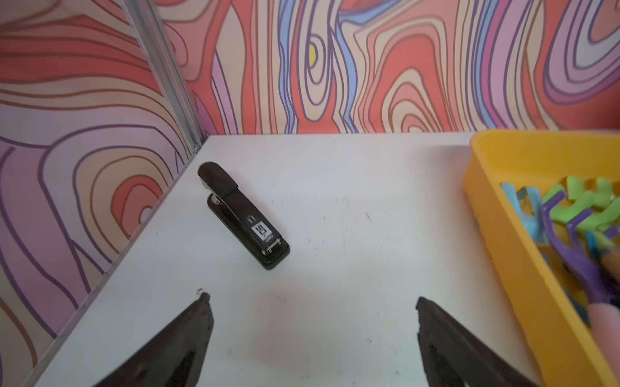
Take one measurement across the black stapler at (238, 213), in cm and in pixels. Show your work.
Physical size ≈ 15.4 cm
Edge pixels: (198, 167), (280, 261)
Size in pixels = √((280 - 198)² + (261 - 167)²) = 125 px
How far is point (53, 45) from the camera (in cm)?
25.0
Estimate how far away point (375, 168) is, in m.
0.364
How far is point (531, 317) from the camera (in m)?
0.179
